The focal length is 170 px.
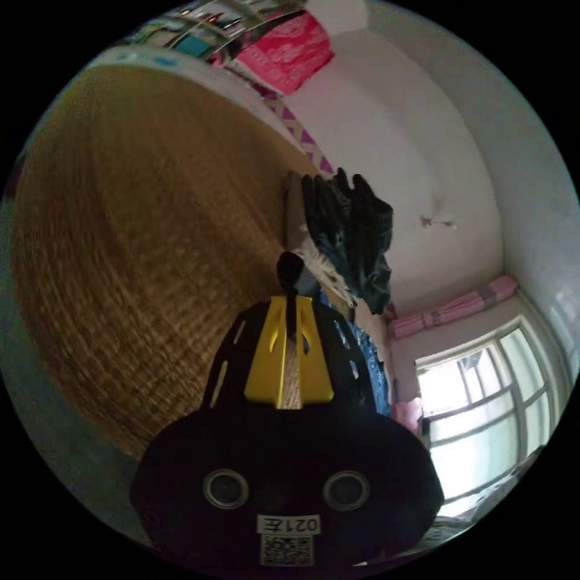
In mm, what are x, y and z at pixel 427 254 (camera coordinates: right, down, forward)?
(1888, -593, 1952)

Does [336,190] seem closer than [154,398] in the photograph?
No

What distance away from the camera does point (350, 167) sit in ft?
5.274

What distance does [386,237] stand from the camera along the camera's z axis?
0.380m

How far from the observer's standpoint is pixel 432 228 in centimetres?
173.3

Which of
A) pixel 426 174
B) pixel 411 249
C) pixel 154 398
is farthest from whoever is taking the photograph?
pixel 411 249

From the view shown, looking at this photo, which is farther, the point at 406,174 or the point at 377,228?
the point at 406,174

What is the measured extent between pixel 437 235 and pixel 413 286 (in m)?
0.874

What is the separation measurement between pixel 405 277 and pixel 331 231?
96.06 inches

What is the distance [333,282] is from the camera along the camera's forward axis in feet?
1.723

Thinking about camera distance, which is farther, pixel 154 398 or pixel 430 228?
pixel 430 228

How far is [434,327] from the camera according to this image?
2.100 meters

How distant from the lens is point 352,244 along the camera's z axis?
44.7 cm

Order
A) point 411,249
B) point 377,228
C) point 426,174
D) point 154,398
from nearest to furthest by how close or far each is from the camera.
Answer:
point 154,398, point 377,228, point 426,174, point 411,249

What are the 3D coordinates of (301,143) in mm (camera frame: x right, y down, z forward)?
(85, -1763, 1514)

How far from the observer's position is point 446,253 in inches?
72.34

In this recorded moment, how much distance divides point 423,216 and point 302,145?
173.4 cm

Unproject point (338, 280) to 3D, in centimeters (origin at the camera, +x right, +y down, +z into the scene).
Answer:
(13.6, -4.9, 52.2)

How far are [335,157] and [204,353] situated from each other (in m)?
2.259

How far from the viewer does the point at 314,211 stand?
1.464 feet

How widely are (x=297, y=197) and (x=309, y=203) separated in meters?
0.044

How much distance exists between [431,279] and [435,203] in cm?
114.1

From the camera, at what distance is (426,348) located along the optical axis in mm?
2013
